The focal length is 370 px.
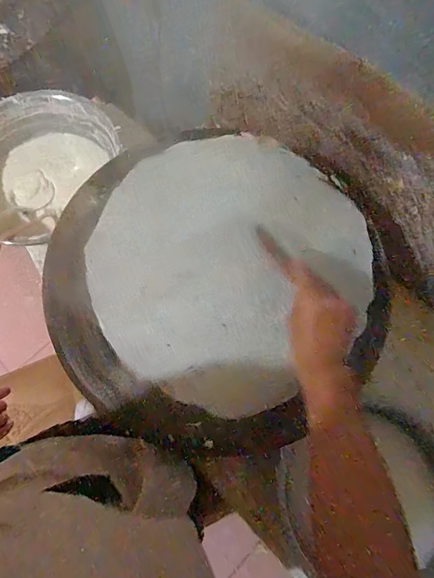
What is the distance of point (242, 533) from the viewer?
1.189 meters

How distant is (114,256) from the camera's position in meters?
0.587

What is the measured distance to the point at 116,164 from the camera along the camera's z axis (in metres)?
0.634

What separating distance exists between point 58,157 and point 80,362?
2.114 ft

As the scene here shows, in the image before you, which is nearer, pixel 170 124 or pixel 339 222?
pixel 339 222

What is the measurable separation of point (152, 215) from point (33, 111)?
1.857 ft

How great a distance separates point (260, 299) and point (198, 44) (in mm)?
662

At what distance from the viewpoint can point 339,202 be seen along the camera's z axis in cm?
64.9

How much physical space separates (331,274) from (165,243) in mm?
269

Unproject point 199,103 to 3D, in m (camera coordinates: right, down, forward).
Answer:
(-0.047, -0.478, 0.922)

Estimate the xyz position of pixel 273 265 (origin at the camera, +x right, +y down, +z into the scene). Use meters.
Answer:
(0.088, -0.038, 0.578)

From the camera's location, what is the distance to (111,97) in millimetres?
928

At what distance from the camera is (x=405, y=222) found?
779 mm

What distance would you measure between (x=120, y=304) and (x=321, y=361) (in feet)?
1.020

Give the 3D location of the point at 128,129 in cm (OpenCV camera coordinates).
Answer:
(-24.0, -43.3, 96.3)

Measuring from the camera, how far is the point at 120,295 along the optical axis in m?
0.567

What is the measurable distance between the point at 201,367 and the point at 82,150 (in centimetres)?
70.1

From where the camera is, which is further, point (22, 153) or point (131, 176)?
point (22, 153)

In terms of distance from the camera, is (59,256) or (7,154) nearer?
(59,256)

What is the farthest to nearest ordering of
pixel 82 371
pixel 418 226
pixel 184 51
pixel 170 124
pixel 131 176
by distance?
pixel 170 124, pixel 184 51, pixel 418 226, pixel 131 176, pixel 82 371

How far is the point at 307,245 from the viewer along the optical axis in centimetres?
60.1

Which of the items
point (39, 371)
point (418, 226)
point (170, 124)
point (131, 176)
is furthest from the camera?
point (39, 371)

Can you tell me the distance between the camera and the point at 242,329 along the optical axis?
21.40 inches
